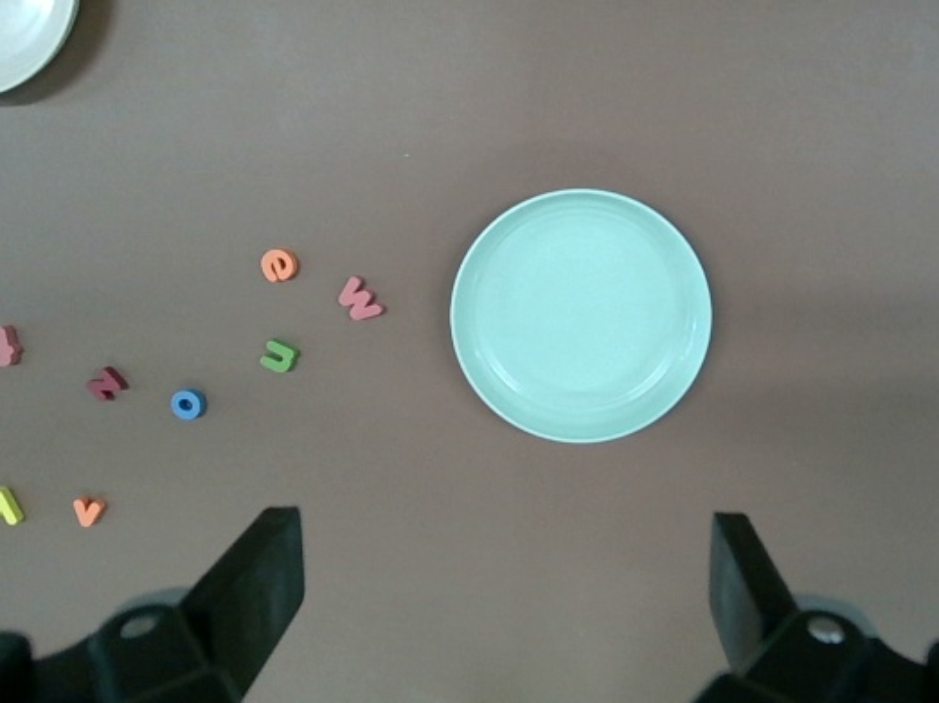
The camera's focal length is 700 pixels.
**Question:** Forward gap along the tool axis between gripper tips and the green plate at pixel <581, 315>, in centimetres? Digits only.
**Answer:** 38.6

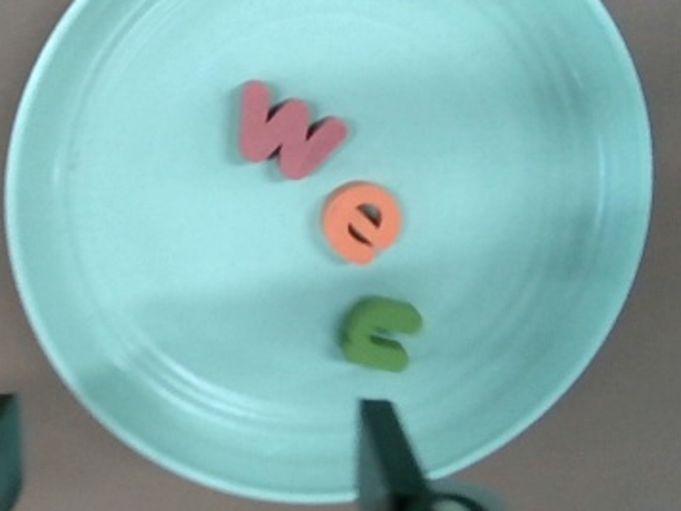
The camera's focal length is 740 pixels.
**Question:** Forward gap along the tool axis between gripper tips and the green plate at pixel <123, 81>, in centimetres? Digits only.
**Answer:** 7.6

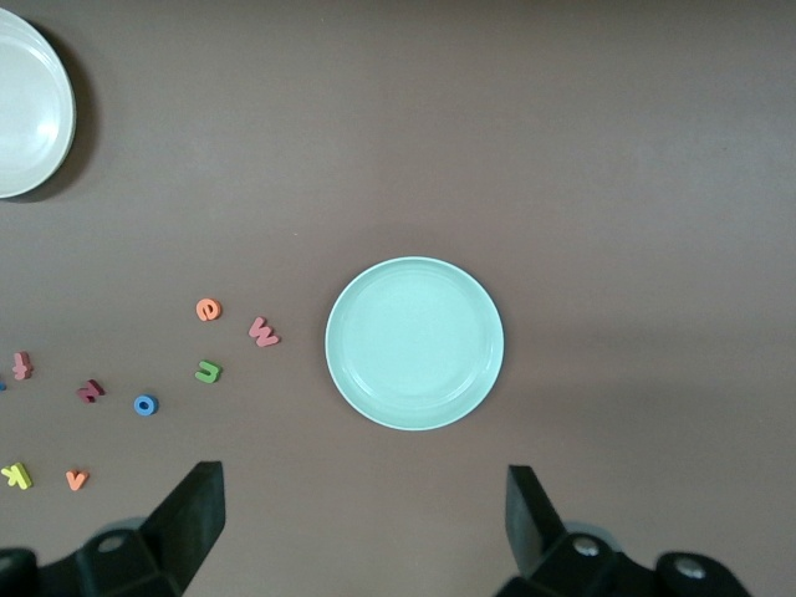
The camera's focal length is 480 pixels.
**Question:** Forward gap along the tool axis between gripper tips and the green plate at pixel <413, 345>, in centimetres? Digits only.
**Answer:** 39.0

